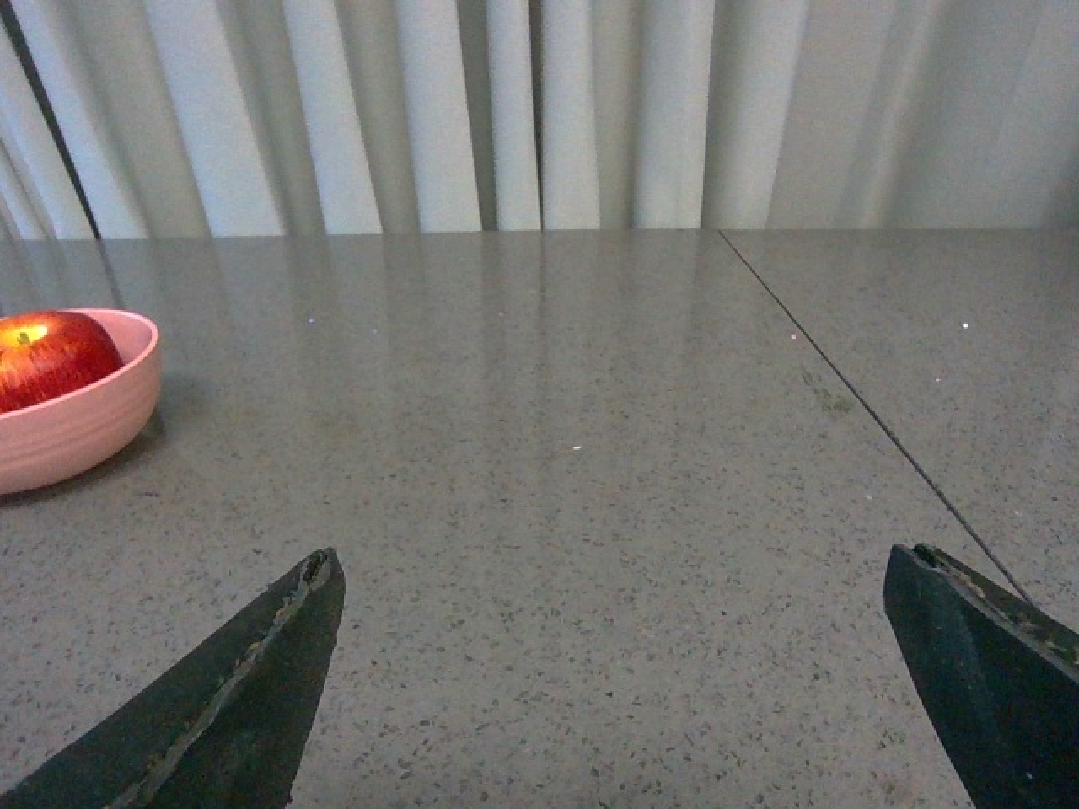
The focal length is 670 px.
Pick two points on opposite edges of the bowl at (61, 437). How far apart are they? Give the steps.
True span ≈ 10.7 cm
Opposite edges: (22, 491), (145, 318)
Span in the image = √((145 - 22)² + (491 - 318)²) = 212 px
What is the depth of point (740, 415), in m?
0.379
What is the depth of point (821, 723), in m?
0.211
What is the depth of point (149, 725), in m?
0.065
